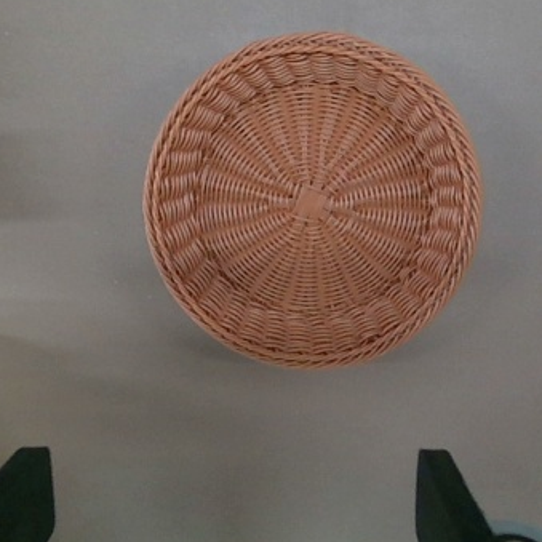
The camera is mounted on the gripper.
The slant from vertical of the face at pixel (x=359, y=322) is 42 degrees.
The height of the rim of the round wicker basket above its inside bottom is 4.6 cm.
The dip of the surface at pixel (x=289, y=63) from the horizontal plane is 60 degrees.
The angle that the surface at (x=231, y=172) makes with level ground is 4 degrees.
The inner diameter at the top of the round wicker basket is 27.1 cm.
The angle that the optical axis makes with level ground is 76 degrees.
